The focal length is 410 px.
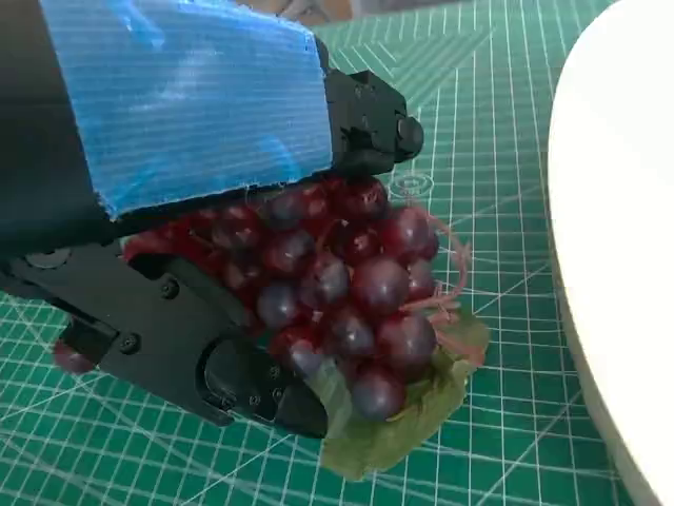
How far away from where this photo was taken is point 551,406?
5.03 inches

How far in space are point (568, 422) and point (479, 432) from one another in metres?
0.026

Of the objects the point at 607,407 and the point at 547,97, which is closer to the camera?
the point at 607,407

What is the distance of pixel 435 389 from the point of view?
0.123m

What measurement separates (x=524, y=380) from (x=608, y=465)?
30 mm

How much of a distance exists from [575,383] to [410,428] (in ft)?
0.186

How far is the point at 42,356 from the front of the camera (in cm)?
18.5

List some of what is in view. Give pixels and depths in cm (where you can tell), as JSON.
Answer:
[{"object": "green mat", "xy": [495, 138]}, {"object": "green leaf", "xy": [400, 421], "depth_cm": 12.0}]

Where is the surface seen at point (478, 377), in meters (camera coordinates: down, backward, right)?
(0.041, -0.138, 0.048)

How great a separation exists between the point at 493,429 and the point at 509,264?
6.4cm

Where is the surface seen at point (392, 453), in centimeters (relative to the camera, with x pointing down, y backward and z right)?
(5.7, -11.7, 1.6)

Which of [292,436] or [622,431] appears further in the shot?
[292,436]

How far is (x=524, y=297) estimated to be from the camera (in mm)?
151

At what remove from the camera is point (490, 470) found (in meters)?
0.121

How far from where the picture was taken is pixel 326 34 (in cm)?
33.1

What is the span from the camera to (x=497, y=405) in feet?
0.430

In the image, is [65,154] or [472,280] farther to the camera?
[472,280]

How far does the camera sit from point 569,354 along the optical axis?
13.6cm
